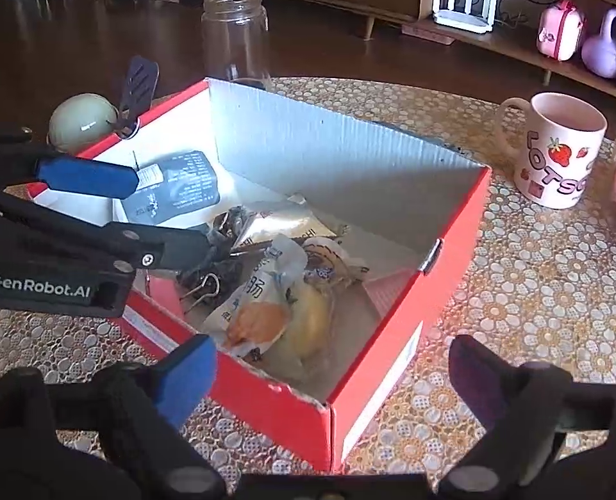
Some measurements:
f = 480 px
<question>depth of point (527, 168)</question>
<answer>Depth: 16.9 inches.</answer>
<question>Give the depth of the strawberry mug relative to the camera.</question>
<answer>It's about 15.5 inches away.</answer>
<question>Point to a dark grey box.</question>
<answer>I can't see the dark grey box here.</answer>
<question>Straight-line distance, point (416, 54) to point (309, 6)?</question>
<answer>Approximately 30.1 inches.</answer>
